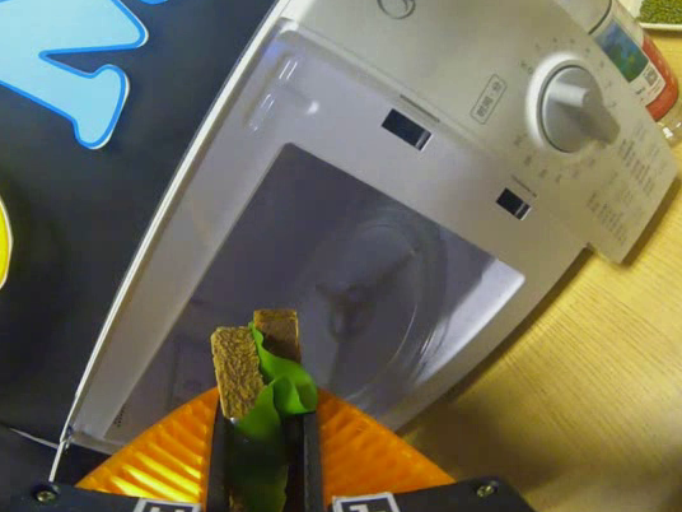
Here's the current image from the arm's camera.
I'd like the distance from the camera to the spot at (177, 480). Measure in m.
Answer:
The range from the camera to the spot at (177, 480) is 0.079 m.
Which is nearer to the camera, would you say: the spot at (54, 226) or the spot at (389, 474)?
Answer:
In this photo, of the spot at (54, 226) and the spot at (389, 474), the one closer to the camera is the spot at (389, 474).
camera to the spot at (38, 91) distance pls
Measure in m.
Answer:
The estimated depth of the spot at (38, 91) from the camera is 0.370 m.
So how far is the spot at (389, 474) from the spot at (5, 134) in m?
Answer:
As the crow flies, the spot at (389, 474) to the spot at (5, 134) is 0.583 m.
